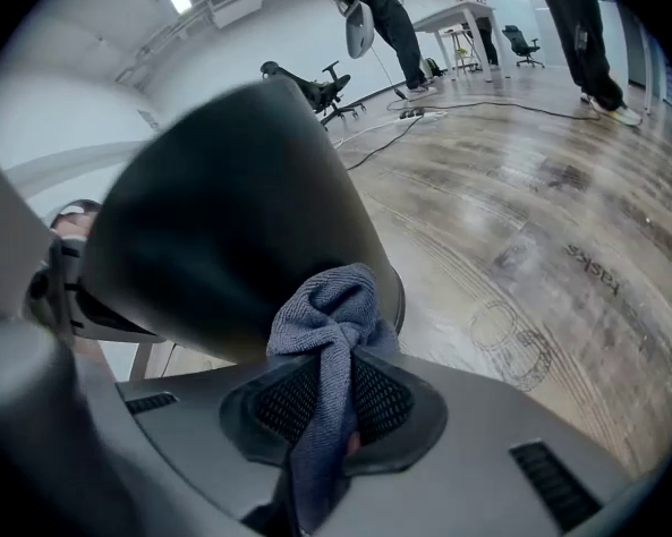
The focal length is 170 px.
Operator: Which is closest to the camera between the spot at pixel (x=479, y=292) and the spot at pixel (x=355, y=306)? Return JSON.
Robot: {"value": "spot at pixel (x=355, y=306)"}
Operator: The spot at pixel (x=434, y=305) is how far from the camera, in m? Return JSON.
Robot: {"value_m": 0.200}
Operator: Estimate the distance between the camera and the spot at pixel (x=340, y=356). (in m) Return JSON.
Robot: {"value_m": 0.096}
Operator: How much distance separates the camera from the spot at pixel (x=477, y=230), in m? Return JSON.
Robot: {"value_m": 0.220}
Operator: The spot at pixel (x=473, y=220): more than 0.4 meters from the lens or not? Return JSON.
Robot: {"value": false}
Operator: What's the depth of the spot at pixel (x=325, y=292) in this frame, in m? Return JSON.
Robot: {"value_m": 0.107}
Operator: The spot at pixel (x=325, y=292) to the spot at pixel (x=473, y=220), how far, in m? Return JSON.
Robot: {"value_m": 0.282}
